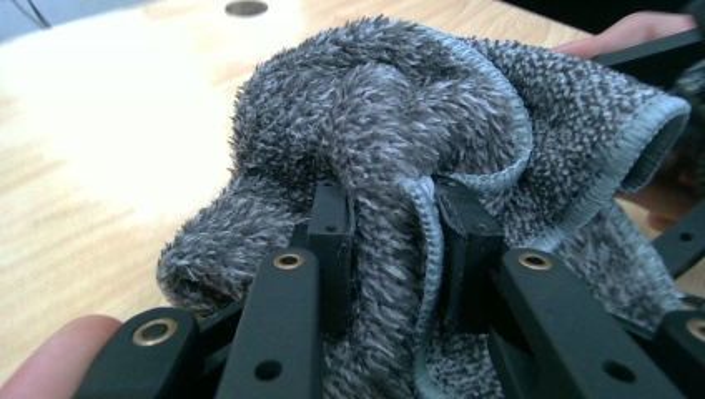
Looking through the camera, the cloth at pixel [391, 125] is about 3.7 in away.
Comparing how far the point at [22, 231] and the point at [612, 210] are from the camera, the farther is the point at [22, 231].
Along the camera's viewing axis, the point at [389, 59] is 4.5 in out.
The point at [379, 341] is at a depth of 3.3 in.
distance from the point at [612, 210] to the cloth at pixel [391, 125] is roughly 2.6 in
